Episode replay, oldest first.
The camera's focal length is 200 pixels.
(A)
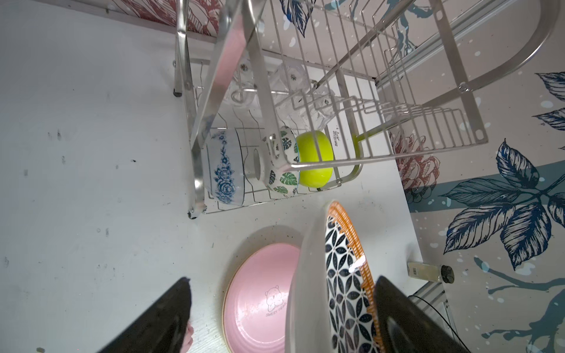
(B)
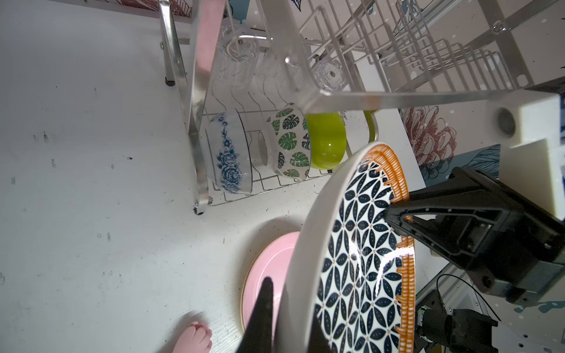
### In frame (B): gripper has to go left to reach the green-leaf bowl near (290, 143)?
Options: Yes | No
No

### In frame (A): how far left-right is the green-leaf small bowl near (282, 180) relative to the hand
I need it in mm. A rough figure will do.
Right by 6 mm

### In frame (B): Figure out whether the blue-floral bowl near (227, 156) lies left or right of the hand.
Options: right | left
left

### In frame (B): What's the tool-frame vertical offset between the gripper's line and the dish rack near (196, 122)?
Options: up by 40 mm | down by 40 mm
up by 40 mm

